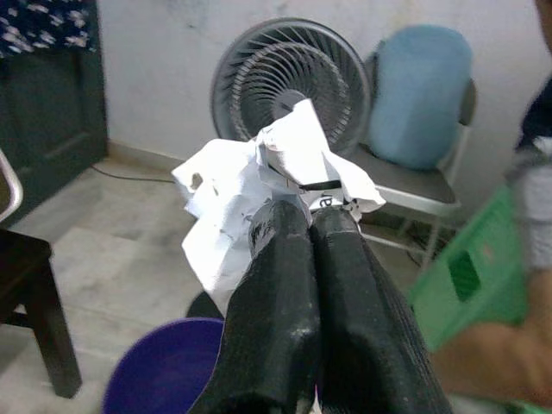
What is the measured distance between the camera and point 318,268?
0.067 meters

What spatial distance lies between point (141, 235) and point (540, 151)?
3.628ft

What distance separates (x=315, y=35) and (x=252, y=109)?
5.81 inches

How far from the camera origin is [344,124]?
22.58 inches

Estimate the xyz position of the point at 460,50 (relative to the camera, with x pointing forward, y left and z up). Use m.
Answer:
(1.051, -0.566, 0.468)

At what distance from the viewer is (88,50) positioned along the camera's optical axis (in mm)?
1084

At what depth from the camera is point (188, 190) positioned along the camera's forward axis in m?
0.134

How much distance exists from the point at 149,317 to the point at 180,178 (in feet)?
2.991

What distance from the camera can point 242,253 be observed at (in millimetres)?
122

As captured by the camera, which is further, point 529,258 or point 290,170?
point 529,258

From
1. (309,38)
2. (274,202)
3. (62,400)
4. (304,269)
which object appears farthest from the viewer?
(62,400)

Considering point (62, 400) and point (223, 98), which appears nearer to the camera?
point (223, 98)

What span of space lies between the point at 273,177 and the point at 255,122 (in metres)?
0.482

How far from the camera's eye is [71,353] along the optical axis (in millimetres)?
725

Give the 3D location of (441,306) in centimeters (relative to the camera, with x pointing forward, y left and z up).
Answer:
(89.8, -43.3, -26.6)

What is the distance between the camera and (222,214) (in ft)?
0.414

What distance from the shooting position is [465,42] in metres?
1.050

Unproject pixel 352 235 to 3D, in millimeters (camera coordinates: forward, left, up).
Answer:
(73, -16, -7)

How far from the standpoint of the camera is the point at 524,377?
0.500 meters

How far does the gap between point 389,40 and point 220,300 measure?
1.201 meters

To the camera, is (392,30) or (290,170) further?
(392,30)

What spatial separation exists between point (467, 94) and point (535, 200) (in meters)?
0.628

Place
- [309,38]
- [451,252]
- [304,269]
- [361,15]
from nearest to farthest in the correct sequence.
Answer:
[304,269] < [309,38] < [451,252] < [361,15]
